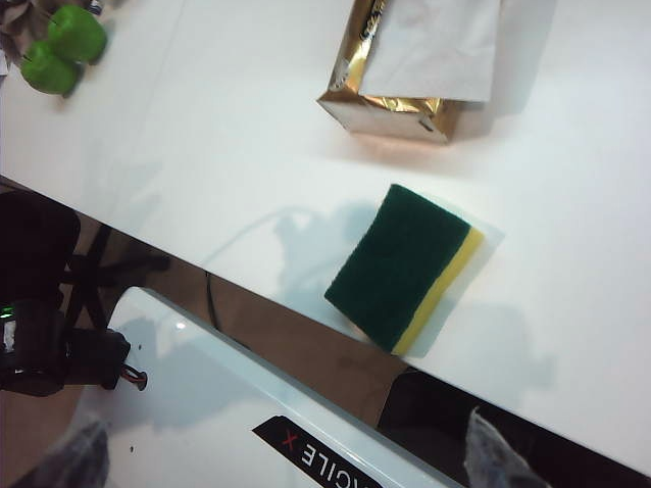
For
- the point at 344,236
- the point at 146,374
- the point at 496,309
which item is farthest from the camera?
the point at 146,374

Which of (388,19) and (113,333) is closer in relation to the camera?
(388,19)

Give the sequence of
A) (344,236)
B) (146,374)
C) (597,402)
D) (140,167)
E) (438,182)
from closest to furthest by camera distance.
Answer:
(597,402) → (438,182) → (344,236) → (146,374) → (140,167)

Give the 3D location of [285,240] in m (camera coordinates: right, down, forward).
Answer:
(-0.037, -0.003, 0.428)

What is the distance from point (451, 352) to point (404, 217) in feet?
0.319

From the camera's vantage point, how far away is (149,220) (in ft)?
1.877

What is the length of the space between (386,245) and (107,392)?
15.82 inches

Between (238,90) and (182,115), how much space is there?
9.8 cm

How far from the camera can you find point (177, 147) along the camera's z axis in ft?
1.869

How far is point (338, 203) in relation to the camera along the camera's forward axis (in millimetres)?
400

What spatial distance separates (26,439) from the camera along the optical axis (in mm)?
2112

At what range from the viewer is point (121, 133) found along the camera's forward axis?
66.0 centimetres

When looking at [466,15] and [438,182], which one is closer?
[466,15]

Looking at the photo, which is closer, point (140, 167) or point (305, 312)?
point (305, 312)

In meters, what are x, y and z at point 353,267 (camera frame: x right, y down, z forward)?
(0.021, 0.018, 0.343)

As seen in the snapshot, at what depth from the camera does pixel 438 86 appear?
30.7cm

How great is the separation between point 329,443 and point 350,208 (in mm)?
187

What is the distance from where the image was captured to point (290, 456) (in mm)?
375

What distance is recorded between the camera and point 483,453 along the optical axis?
8.8 centimetres

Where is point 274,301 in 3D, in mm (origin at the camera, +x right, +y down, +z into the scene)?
(-46, 52, 420)

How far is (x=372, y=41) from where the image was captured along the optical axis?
0.332 metres

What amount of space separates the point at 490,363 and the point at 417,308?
0.056m

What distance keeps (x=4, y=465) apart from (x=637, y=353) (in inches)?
108.08
